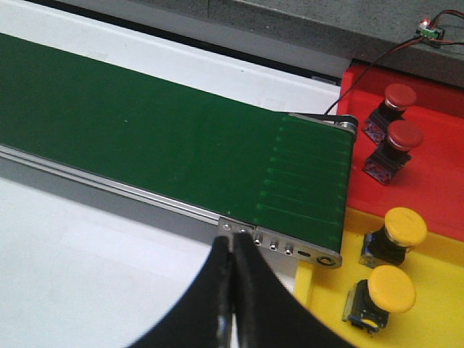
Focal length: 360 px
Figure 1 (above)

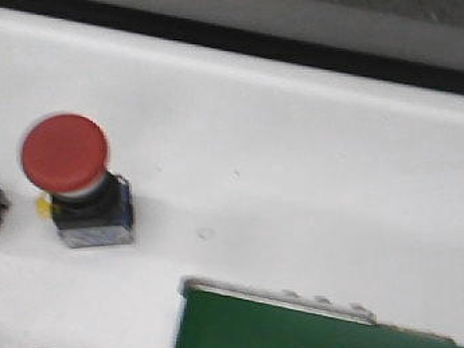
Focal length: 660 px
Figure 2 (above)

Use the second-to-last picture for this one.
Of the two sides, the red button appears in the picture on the right.
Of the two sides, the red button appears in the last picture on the left.
